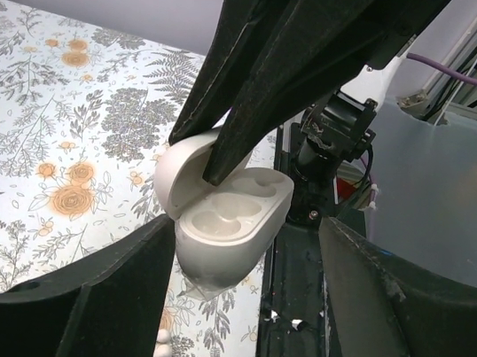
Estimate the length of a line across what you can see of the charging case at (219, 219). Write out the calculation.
Physical size: about 4.2 cm
Edges: (155, 174), (264, 251)
Size in pixels = sqrt((264 - 155)^2 + (251 - 174)^2) = 133 px
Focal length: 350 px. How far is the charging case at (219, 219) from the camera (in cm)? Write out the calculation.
Distance = focal length * physical size / size in pixels = 350 * 4.2 / 133 = 11.1 cm
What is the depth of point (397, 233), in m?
0.498
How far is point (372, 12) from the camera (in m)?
0.113
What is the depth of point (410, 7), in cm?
11.0
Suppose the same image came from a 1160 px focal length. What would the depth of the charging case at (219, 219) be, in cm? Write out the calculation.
Distance = focal length * physical size / size in pixels = 1160 * 4.2 / 133 = 36.6 cm
